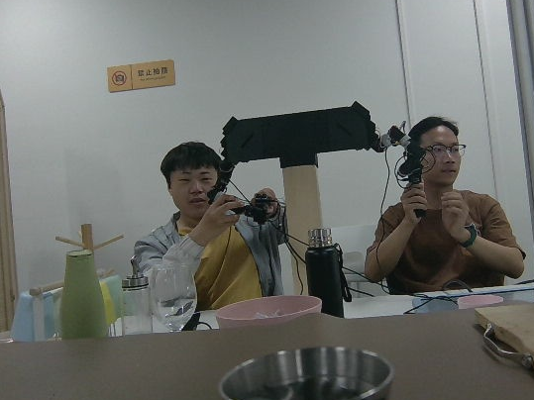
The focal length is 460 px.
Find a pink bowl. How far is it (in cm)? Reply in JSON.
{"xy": [237, 311], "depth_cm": 90.4}
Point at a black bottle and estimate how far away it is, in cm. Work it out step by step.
Location: (321, 256)
Edges: (307, 274), (340, 272)
Span in pixels = √((340 − 307)² + (274 − 272)²) = 33 px
Physical span ≈ 6.8 cm
Depth = focal length × physical span / span in pixels = 460 × 6.8 / 33 = 94.8 cm
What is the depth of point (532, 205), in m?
0.633
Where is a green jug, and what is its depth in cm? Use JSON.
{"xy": [83, 318], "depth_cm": 76.9}
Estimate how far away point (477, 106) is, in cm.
253.1
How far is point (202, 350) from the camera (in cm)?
57.7
